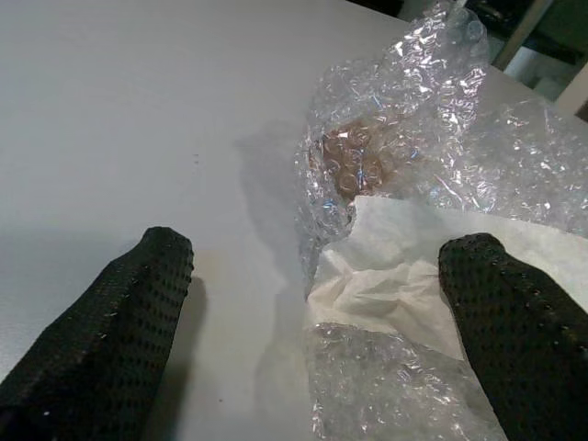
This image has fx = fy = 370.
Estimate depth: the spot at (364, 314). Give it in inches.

3.9 inches.

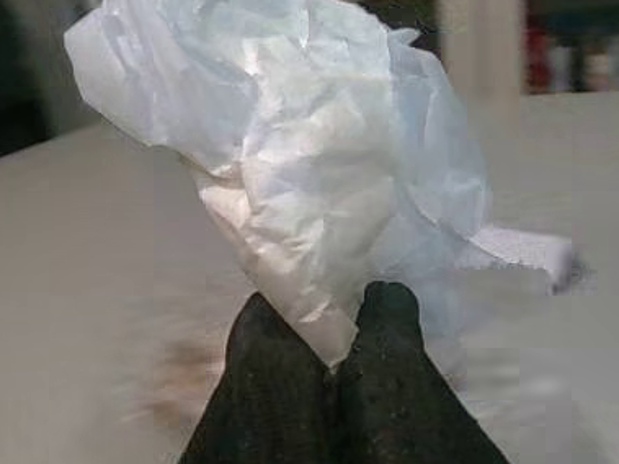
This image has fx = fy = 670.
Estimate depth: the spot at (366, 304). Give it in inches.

3.6 inches.

